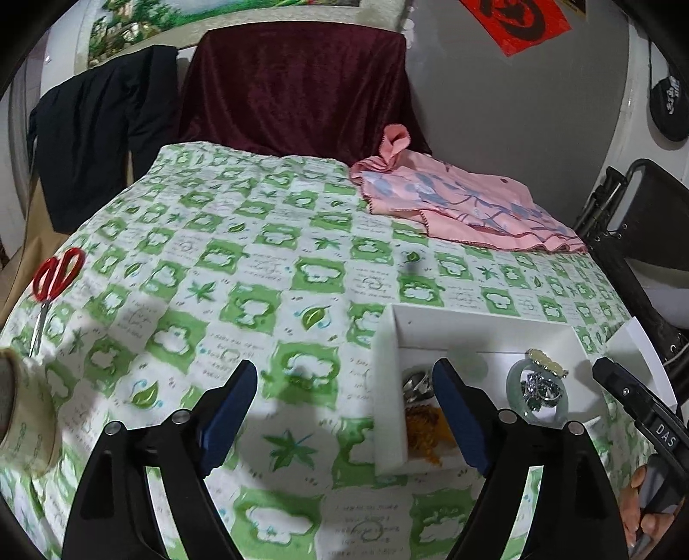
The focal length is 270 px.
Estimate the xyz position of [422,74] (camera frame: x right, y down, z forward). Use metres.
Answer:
(0.192, -0.548, 0.472)

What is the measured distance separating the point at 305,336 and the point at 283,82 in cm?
45.7

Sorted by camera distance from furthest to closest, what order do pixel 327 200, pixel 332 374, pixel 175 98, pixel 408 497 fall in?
pixel 175 98, pixel 327 200, pixel 332 374, pixel 408 497

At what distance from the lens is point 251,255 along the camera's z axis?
23.3cm

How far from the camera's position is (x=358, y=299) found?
0.713 ft

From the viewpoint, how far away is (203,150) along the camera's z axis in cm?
39.4

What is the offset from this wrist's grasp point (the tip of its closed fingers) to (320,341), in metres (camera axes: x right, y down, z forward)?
(-0.017, -0.002, 0.049)

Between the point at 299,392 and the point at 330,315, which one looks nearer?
the point at 299,392

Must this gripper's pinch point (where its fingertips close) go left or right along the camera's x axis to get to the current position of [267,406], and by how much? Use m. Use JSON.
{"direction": "left", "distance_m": 0.046}

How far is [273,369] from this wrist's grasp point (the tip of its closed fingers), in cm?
5.6

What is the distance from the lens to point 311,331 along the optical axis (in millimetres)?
185

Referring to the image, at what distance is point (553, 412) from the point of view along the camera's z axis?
15.6 cm

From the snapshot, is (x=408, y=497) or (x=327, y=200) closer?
(x=408, y=497)

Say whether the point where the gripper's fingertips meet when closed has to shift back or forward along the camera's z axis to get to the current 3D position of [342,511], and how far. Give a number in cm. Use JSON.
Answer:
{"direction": "back", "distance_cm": 2.6}

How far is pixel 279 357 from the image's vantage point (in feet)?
0.544

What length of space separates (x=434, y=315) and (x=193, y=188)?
0.358m

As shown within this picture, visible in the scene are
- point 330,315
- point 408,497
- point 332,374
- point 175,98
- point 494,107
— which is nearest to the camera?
point 408,497

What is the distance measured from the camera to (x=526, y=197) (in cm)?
57.1

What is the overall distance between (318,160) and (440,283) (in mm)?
320

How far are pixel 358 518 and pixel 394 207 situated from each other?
0.313 meters

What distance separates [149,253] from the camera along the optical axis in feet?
0.697

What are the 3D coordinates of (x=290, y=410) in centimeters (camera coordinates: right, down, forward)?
(-3.2, 6.8, 14.2)

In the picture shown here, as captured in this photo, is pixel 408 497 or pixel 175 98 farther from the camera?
pixel 175 98

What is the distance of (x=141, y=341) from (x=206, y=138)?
18.35 inches

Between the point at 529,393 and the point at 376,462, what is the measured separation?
5.48 inches

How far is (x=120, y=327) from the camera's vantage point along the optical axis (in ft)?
0.490

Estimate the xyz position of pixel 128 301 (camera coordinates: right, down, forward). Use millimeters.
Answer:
(-183, 7, 168)
